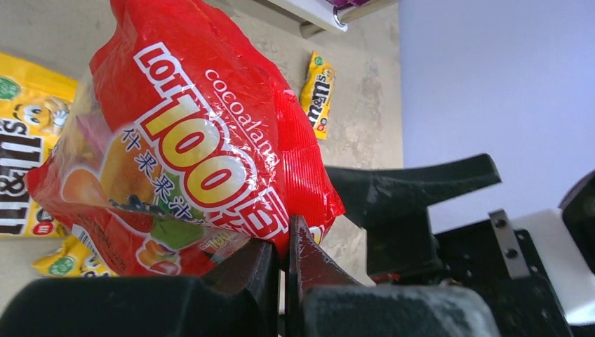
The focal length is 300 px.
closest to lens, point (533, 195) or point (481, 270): Point (481, 270).
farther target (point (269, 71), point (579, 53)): Point (579, 53).
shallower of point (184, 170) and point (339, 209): Point (184, 170).
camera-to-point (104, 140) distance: 11.5 centimeters.
